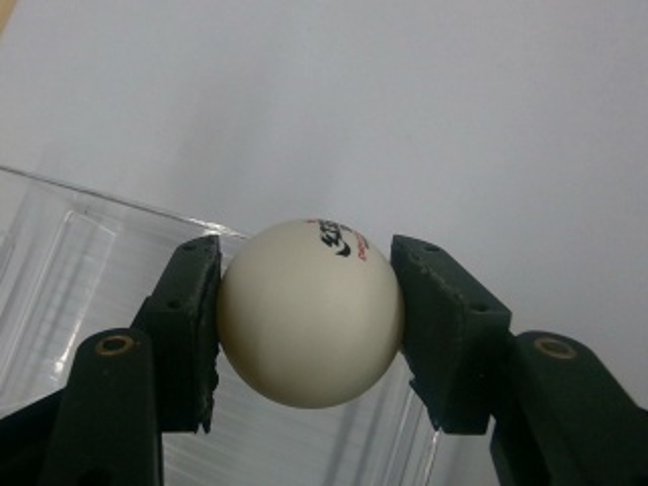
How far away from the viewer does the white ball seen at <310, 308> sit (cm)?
7.1
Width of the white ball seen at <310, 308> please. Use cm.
3.2
